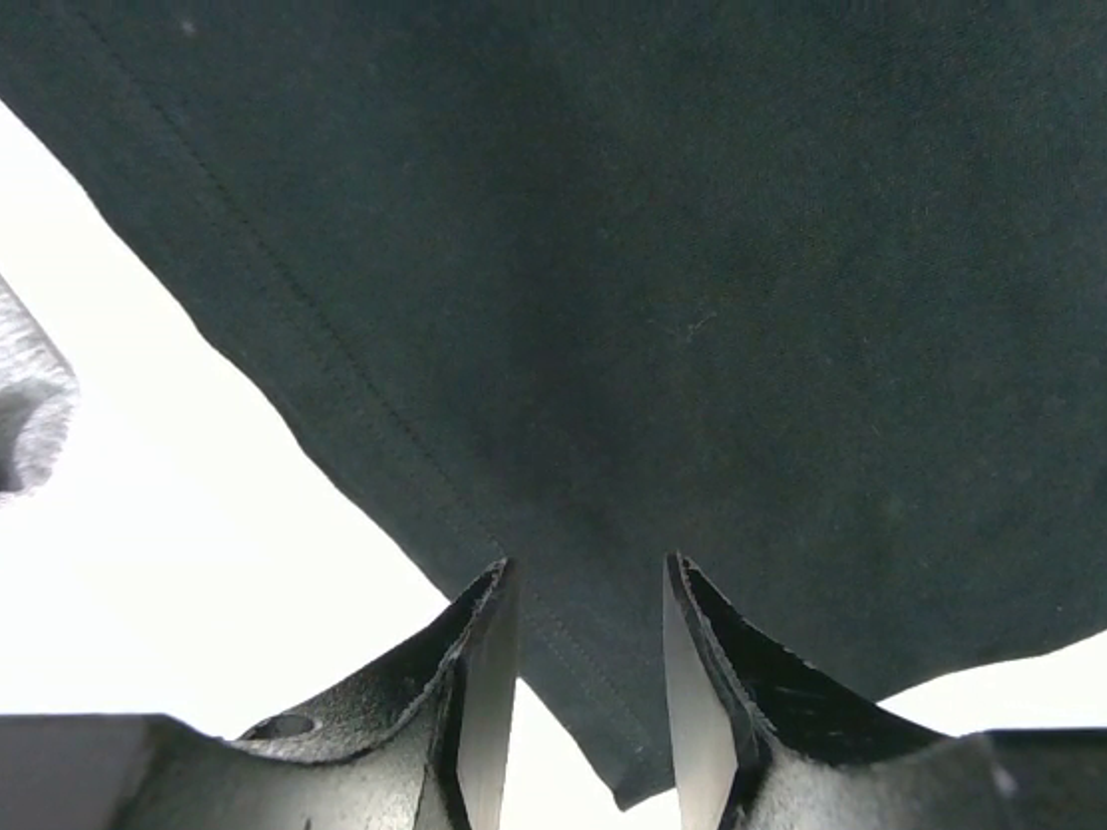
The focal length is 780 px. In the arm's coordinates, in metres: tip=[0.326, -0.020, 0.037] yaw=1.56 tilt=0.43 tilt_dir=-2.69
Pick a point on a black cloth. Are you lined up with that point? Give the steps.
Black cloth: pixel (813, 297)
Spot straight below the gripper: (613, 508)
Gap right in the image: about 0.037 m
Gap up in the image: about 0.048 m
Image right, in the arm's axes = (cos(yaw), sin(yaw)) = (cos(1.56), sin(1.56)) = (0.011, 1.000)
Image up, in the arm's axes = (-sin(yaw), cos(yaw)) = (-1.000, 0.011)
Move = gap right * image right + gap up * image up = 0.037 * (0.011, 1.000) + 0.048 * (-1.000, 0.011) = (-0.048, 0.038) m
New position = tip + move = (0.326, -0.020) + (-0.048, 0.038) = (0.278, 0.018) m
Length of the move = sqrt((-0.048)^2 + 0.038^2) = 0.061 m
Lined up (within 0.02 m)? 0.061 >= 0.02, so no
